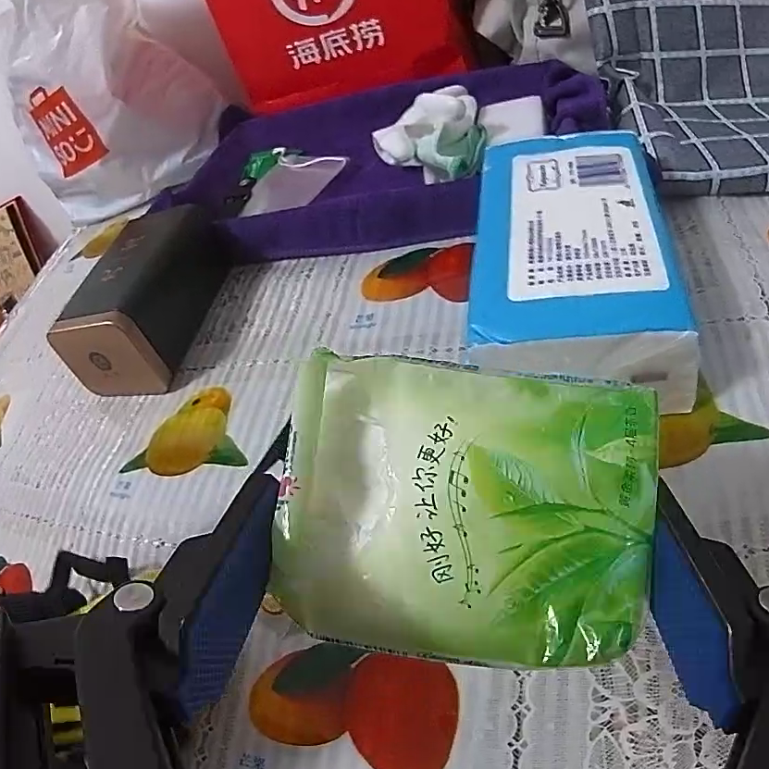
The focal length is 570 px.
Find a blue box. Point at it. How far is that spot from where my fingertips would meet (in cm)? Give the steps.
Where the fingertips would meet: pixel (461, 492), depth ~ 12.9 cm
Blue box: pixel (576, 276), depth ~ 22.1 cm
Ahead = object depth - fingertip depth = 22.1 - 12.9 = 9.2 cm
Right of the fingertips ~ 4.6 cm
Down from the fingertips ~ -6.0 cm
Total distance = sqrt(ahead**2 + right**2 + down**2) = sqrt(9.2**2 + 4.6**2 + (-6.0)**2) = 11.9 cm
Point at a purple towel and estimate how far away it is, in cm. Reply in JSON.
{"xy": [376, 204], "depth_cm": 35.1}
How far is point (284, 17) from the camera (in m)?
0.46
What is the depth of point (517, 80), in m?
0.46
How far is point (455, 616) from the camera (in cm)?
8.8
